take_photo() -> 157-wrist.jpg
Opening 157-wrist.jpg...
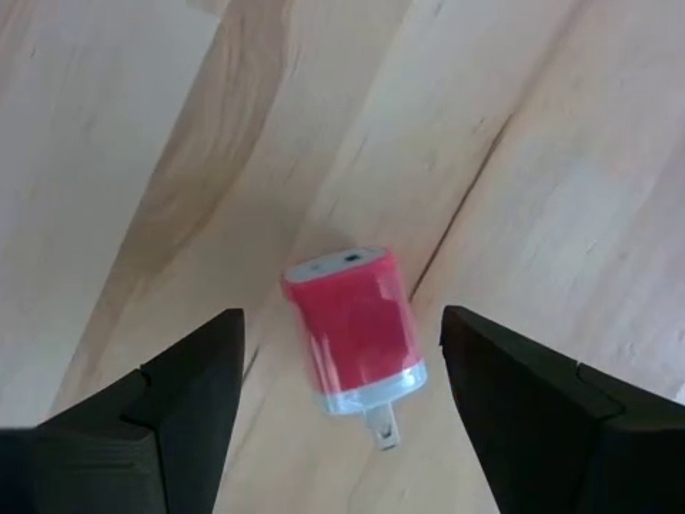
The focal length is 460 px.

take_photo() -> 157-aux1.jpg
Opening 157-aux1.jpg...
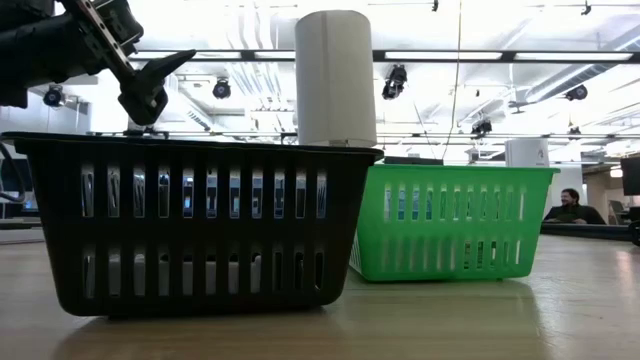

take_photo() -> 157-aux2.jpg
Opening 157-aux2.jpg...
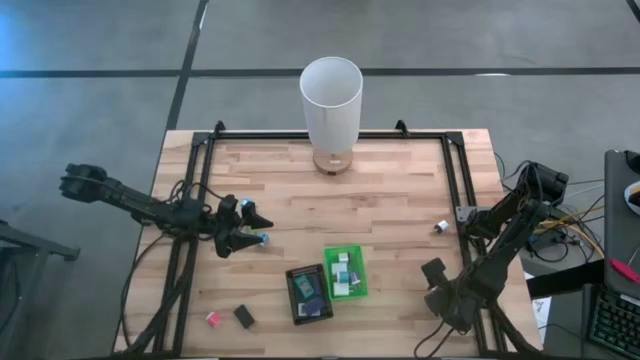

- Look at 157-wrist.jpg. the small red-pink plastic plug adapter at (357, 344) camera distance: 0.110 m.
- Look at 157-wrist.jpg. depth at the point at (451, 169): 0.135 m.
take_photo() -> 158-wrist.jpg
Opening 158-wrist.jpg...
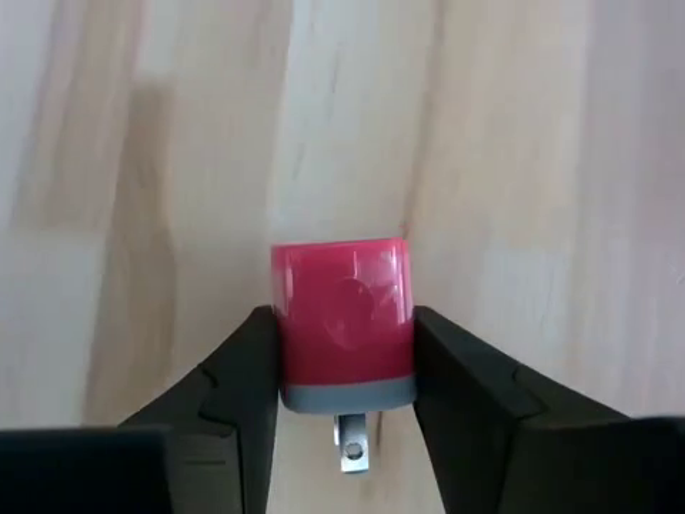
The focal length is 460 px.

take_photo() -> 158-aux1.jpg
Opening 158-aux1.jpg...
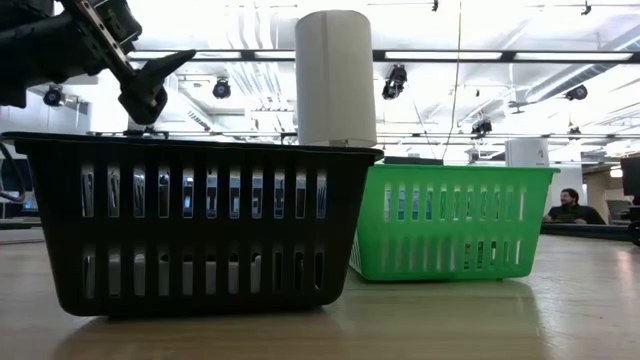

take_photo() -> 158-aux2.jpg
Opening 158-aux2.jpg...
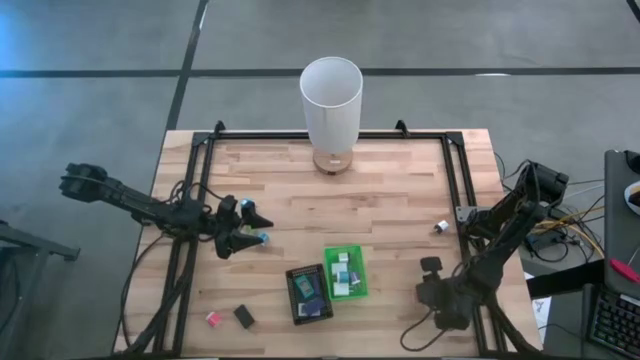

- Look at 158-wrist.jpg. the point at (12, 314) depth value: 0.122 m.
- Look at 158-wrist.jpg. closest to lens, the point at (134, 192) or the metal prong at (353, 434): The metal prong at (353, 434).
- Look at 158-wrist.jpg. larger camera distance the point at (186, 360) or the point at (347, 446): The point at (186, 360).
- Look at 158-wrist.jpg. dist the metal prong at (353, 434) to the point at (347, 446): 0.003 m.
